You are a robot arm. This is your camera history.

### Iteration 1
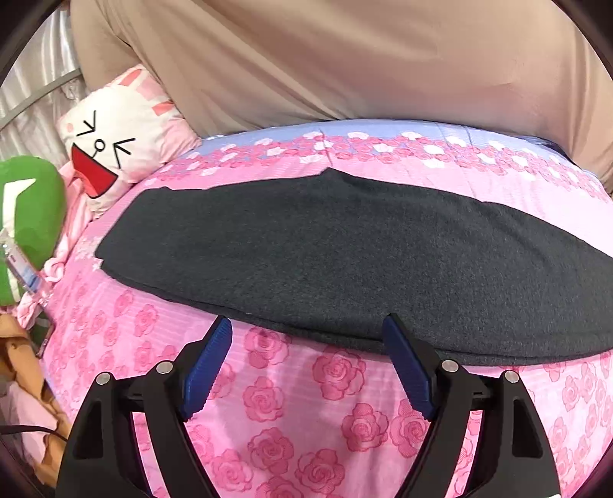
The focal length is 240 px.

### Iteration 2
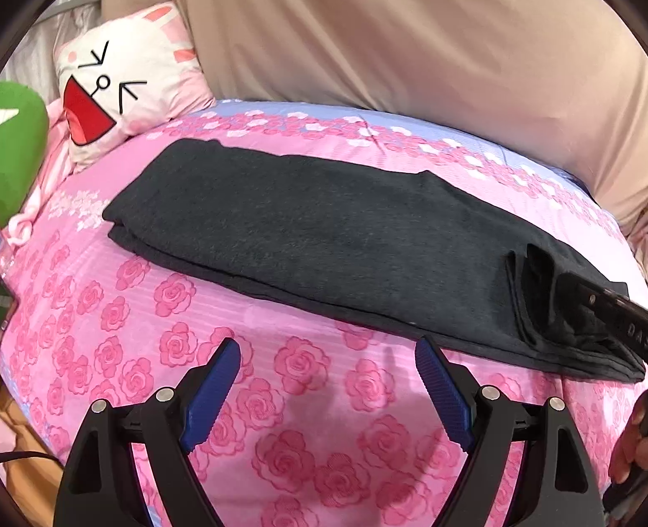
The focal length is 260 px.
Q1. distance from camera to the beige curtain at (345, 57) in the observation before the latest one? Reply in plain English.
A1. Looking through the camera, the beige curtain at (345, 57) in the observation before the latest one is about 30.1 centimetres away.


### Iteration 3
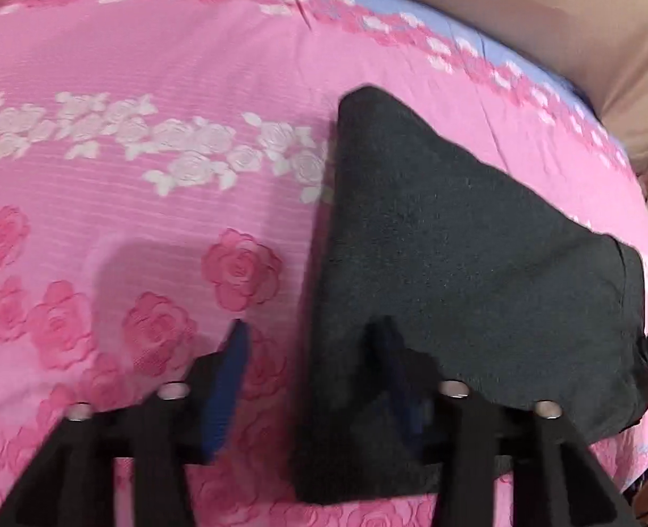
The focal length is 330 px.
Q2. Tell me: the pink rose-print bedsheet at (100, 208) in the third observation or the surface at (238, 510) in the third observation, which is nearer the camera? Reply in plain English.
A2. The nearer to the camera, of the pink rose-print bedsheet at (100, 208) in the third observation and the surface at (238, 510) in the third observation, is the surface at (238, 510) in the third observation.

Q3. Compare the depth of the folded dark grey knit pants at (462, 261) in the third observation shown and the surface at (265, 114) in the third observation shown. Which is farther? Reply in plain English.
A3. Depth comparison of the folded dark grey knit pants at (462, 261) in the third observation shown and the surface at (265, 114) in the third observation shown: the farther is the surface at (265, 114) in the third observation shown.

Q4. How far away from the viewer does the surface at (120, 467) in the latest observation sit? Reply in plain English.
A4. The scene depth at the surface at (120, 467) in the latest observation is 9.6 centimetres.

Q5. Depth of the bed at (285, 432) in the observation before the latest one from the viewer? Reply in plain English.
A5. The photo places the bed at (285, 432) in the observation before the latest one at a depth of 11.7 centimetres.

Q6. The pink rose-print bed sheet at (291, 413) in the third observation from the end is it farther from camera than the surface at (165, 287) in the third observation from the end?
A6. No.

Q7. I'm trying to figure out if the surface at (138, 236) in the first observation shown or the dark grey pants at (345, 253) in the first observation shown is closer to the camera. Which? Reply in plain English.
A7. Of the surface at (138, 236) in the first observation shown and the dark grey pants at (345, 253) in the first observation shown, the camera is closer to the dark grey pants at (345, 253) in the first observation shown.

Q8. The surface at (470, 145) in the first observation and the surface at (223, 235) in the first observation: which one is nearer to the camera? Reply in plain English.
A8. Between the surface at (470, 145) in the first observation and the surface at (223, 235) in the first observation, the one that comes first in depth is the surface at (223, 235) in the first observation.

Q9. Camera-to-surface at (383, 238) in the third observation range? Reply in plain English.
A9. The depth of the surface at (383, 238) in the third observation is 14.5 centimetres.

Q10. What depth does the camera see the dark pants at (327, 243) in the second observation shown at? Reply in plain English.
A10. The scene depth at the dark pants at (327, 243) in the second observation shown is 19.7 centimetres.

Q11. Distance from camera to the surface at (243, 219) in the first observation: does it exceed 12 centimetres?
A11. Yes.

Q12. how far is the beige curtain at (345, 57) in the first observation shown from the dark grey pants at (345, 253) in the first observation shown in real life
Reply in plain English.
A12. Between the dark grey pants at (345, 253) in the first observation shown and the beige curtain at (345, 57) in the first observation shown, the distance is 36.3 centimetres.

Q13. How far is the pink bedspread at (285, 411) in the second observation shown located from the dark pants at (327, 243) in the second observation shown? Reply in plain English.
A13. A string stretched from the pink bedspread at (285, 411) in the second observation shown to the dark pants at (327, 243) in the second observation shown would measure 12.2 centimetres.

